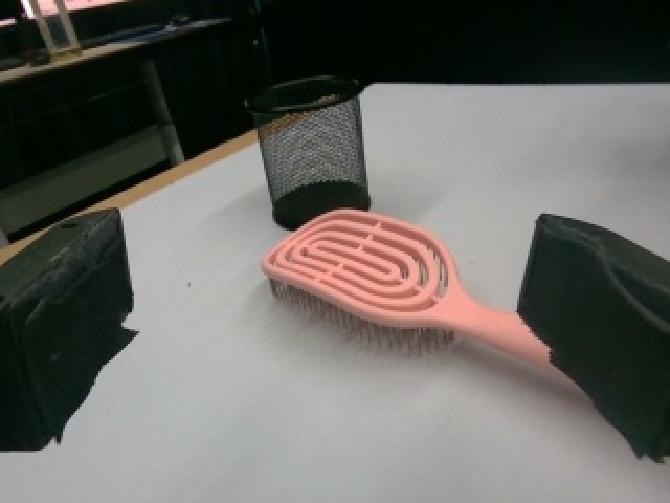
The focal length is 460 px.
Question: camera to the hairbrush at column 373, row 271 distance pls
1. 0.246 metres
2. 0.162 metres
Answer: 1.

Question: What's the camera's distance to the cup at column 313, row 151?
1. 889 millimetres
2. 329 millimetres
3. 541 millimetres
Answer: 2.

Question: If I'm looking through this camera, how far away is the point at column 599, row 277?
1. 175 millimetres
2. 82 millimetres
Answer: 2.

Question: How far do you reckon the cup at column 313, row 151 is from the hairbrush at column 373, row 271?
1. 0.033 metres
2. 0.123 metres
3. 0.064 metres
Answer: 2.

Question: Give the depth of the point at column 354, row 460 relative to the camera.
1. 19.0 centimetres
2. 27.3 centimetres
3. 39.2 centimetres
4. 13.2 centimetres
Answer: 1.

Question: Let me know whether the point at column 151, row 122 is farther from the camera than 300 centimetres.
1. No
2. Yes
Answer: 1.

